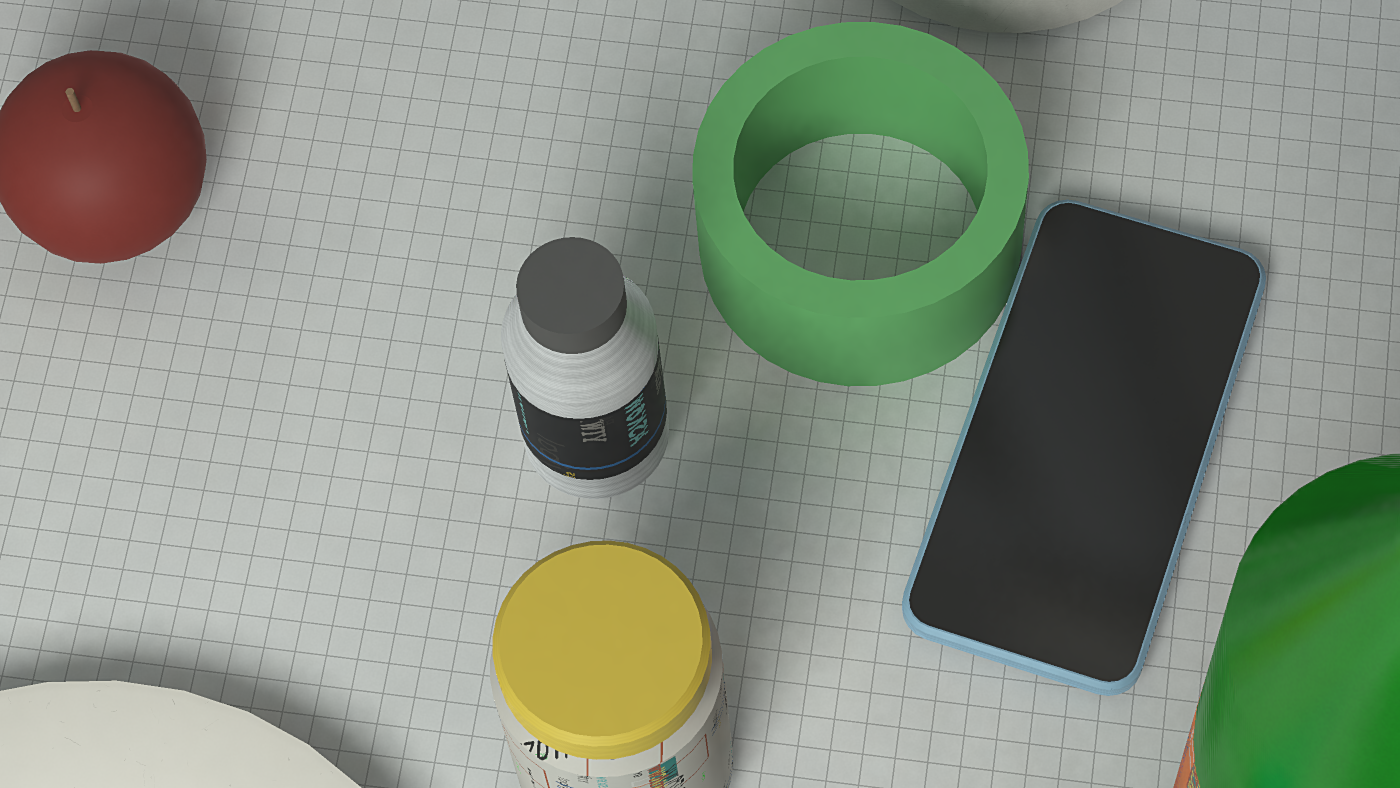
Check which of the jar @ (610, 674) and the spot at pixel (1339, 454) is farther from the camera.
The spot at pixel (1339, 454) is further.

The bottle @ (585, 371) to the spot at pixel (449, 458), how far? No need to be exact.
9 centimeters

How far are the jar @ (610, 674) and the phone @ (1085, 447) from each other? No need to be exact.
Somewhere around 20 centimeters.

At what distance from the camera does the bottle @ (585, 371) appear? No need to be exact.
About 91 centimeters from the camera.

